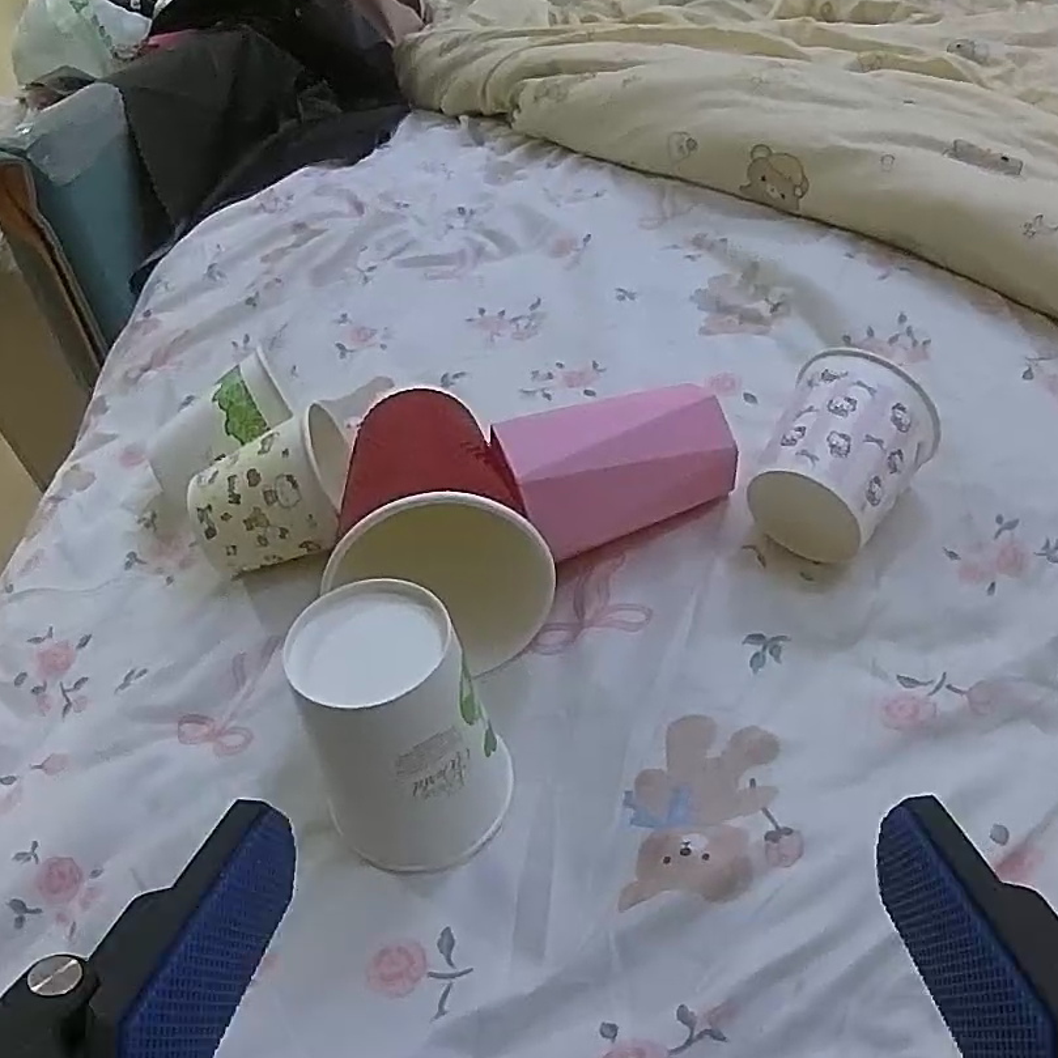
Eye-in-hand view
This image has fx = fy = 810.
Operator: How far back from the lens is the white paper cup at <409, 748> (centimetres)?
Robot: Roughly 22.7cm from the viewpoint.
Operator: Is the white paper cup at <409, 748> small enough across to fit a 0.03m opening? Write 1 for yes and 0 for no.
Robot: 0
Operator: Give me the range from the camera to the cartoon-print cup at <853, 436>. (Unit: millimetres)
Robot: Around 299mm.
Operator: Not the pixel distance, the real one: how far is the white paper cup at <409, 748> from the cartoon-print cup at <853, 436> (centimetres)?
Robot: Roughly 20.2cm in a straight line.
